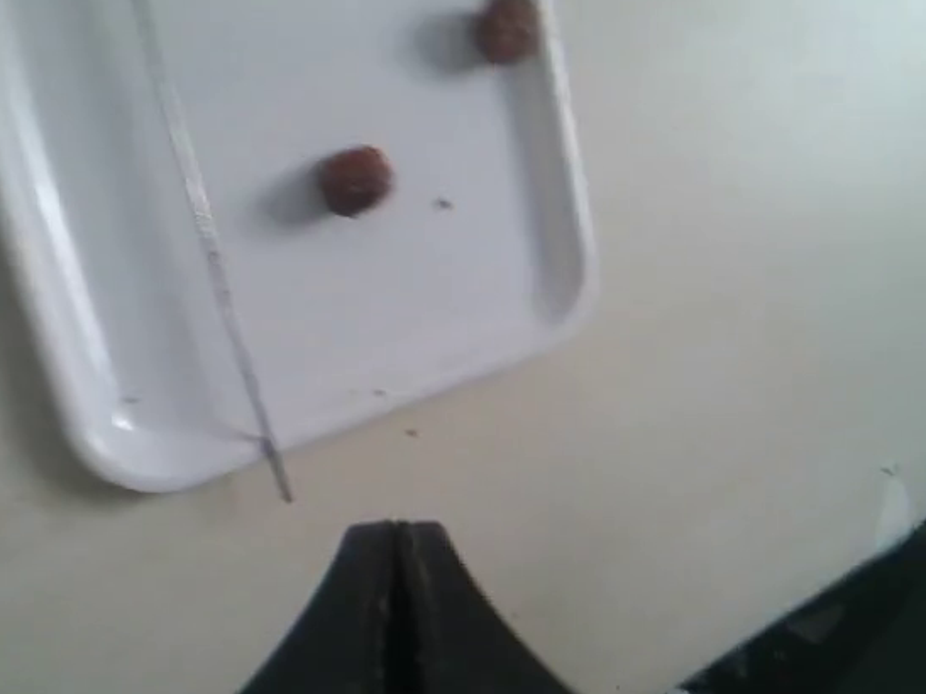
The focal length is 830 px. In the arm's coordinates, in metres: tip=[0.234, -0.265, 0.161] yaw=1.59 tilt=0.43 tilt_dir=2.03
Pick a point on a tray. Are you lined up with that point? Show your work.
Tray: pixel (373, 312)
Spot straight below the gripper: (190, 373)
Offset right in the picture ~ 0.063 m
Offset up in the picture ~ 0.018 m
Picture right, in the arm's axes = (cos(yaw), sin(yaw)) = (cos(1.59), sin(1.59)) = (-0.019, 1.000)
Picture up, in the arm's axes = (-sin(yaw), cos(yaw)) = (-1.000, -0.019)
Move = offset right * picture right + offset up * picture up = 0.063 * (-0.019, 1.000) + 0.018 * (-1.000, -0.019) = (-0.019, 0.063) m
Target = tip + move = (0.234, -0.265) + (-0.019, 0.063) = (0.215, -0.202) m
Length of the move = sqrt((-0.019)**2 + 0.063**2) = 0.066 m
Lined up (within 0.02 m)? 0.066 >= 0.02, so no
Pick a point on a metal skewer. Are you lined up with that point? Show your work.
Metal skewer: pixel (170, 97)
Spot straight below the gripper: (190, 373)
Offset right in the picture ~ -0.002 m
Offset up in the picture ~ 0.087 m
Picture right, in the arm's axes = (cos(yaw), sin(yaw)) = (cos(1.59), sin(1.59)) = (-0.019, 1.000)
Picture up, in the arm's axes = (-sin(yaw), cos(yaw)) = (-1.000, -0.019)
Move = offset right * picture right + offset up * picture up = -0.002 * (-0.019, 1.000) + 0.087 * (-1.000, -0.019) = (-0.087, -0.004) m
Target = tip + move = (0.234, -0.265) + (-0.087, -0.004) = (0.147, -0.269) m
Length of the move = sqrt((-0.087)**2 + (-0.004)**2) = 0.087 m
Lined up (within 0.02 m)? 0.087 >= 0.02, so no
